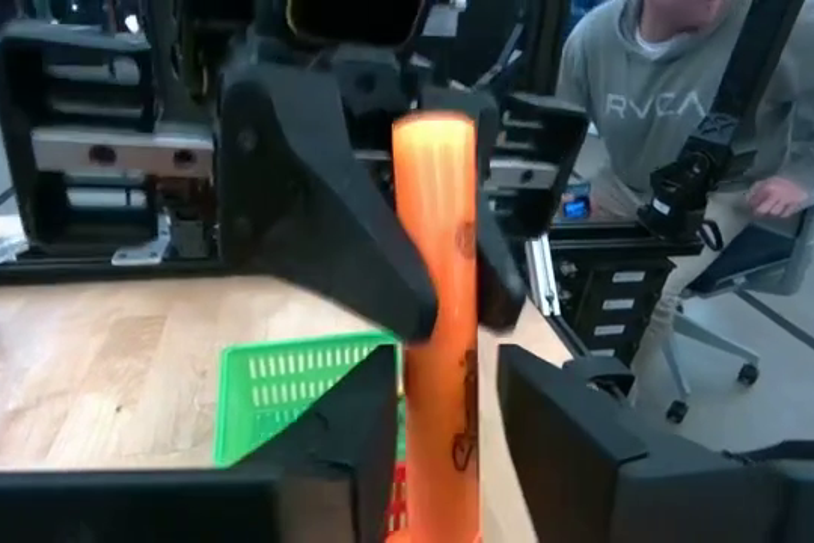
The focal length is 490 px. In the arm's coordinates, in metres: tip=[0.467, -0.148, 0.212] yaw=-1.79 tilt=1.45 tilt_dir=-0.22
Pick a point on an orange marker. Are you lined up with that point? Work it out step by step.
Orange marker: at (442, 362)
Spot straight below the gripper: (442, 361)
Offset right in the image ≈ -0.001 m
Offset up in the image ≈ -0.008 m
Image right, in the arm's axes = (cos(yaw), sin(yaw)) = (cos(-1.79), sin(-1.79)) = (-0.217, -0.976)
Image up, in the arm's axes = (-sin(yaw), cos(yaw)) = (0.976, -0.217)
Move = offset right · image right + offset up · image up = -0.001 · (-0.217, -0.976) + (-0.008) · (0.976, -0.217) = (-0.008, 0.003) m
Goal = tip + move = (0.467, -0.148) + (-0.008, 0.003) = (0.459, -0.145) m
Distance to move = √((-0.008)² + 0.003²) = 0.009 m
Lined up (within 0.02 m)? 0.009 < 0.02, so yes
